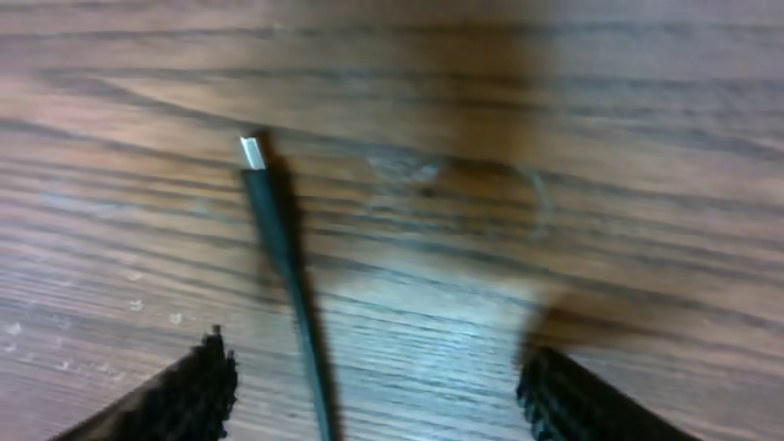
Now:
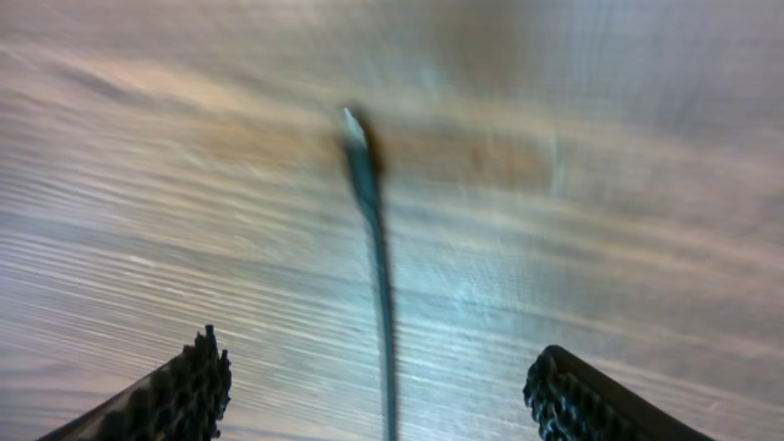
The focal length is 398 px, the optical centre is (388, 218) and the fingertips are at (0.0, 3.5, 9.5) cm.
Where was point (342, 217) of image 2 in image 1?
[259, 276]
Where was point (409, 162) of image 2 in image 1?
[338, 203]
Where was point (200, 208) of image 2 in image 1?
[82, 266]
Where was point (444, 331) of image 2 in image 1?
[404, 418]
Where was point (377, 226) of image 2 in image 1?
[299, 287]
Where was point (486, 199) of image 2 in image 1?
[447, 251]
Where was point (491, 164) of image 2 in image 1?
[450, 205]
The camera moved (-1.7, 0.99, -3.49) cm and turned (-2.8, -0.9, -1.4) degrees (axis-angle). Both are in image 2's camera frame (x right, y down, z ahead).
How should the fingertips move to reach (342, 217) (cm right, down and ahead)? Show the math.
Match in image 1: (259, 276)
Lens distortion: small
Without the rotation = (259, 276) rotated by (2.8, 0.9, 1.4) degrees = (265, 253)
Shift in x = 265 - 342 = -77 px
Pixels from centre = 265 - 388 = -123 px
Depth = (focal length * move right - pixels from centre * move ahead) / shift = (398 * (-1.7) - (-123) * (-3.49)) / (-77) = (-676.6 - 429.27) / (-77) = -1105.87 / (-77) = 14.4 cm
Right of the camera = (x - centre x) * depth / focal length = (342 - 388) * 14.4 / 398 = -1.7 cm
Down from the camera = (y - centre y) * depth / focal length = (217 - 218) * 14.4 / 398 = 0.0 cm
From the fingertips = (right, down, depth) - fingertips = (-1.7, 0.0, 14.4) - (0.0, 3.5, 9.5) = (-1.7, -3.5, 4.9) cm
Between the fingers? no
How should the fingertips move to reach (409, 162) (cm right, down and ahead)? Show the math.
Match in image 1: (338, 203)
Lens distortion: small
Without the rotation = (338, 203) rotated by (2.8, 0.9, 1.4) degrees = (345, 182)
Shift in x = 345 - 409 = -64 px
Pixels from centre = 345 - 388 = -43 px
Depth = (focal length * move right - pixels from centre * move ahead) / shift = (398 * (-1.7) - (-43) * (-3.49)) / (-64) = (-676.6 - 150.07) / (-64) = -826.67 / (-64) = 12.9 cm
Right of the camera = (x - centre x) * depth / focal length = (409 - 388) * 12.9 / 398 = 0.7 cm
Down from the camera = (y - centre y) * depth / focal length = (162 - 218) * 12.9 / 398 = -1.8 cm
From the fingertips = (right, down, depth) - fingertips = (0.7, -1.8, 12.9) - (0.0, 3.5, 9.5) = (0.7, -5.3, 3.4) cm
Between the fingers? no
